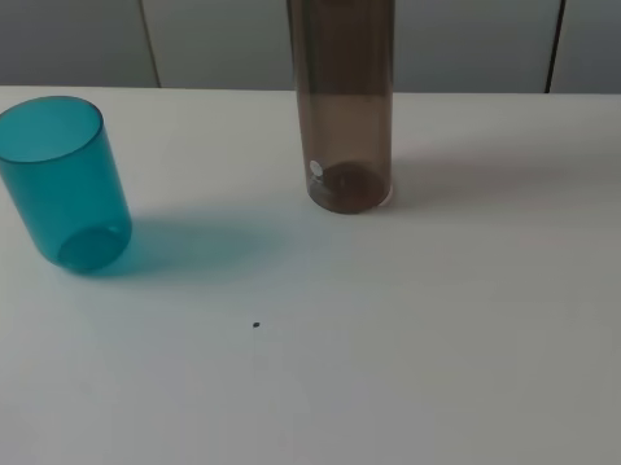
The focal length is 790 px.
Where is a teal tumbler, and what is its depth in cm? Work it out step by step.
Pixel: (47, 144)
Endpoints: (29, 101), (109, 261)
Size in the image = √((109 − 29)² + (261 − 101)²) = 179 px
True size ≈ 11.5 cm
Depth = focal length × true size / size in the image = 790 × 11.5 / 179 = 50.8 cm
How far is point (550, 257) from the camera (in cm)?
54.0
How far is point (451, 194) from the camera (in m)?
0.587
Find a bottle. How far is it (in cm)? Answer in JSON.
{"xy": [341, 36], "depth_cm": 46.6}
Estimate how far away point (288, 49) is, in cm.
82.2
